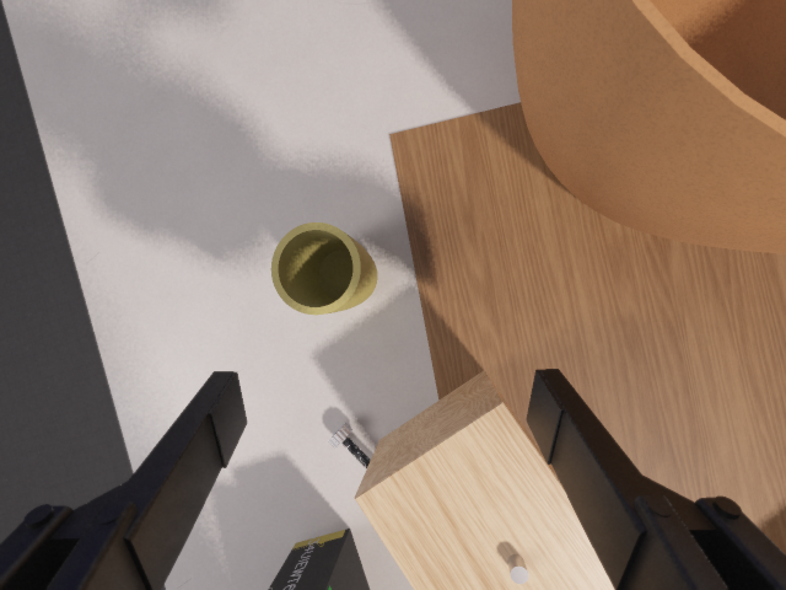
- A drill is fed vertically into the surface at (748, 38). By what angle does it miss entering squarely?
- 0 degrees.
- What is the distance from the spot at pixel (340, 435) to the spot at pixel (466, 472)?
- 3 inches.
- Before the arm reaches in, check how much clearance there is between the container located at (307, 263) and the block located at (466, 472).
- 3 inches.
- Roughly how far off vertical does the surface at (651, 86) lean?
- 1 degree.
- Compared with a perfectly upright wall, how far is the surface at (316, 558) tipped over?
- 0 degrees.
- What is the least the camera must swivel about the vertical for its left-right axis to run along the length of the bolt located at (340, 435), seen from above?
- 44 degrees.
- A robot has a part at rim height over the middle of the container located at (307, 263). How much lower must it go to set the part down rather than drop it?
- 2 inches.
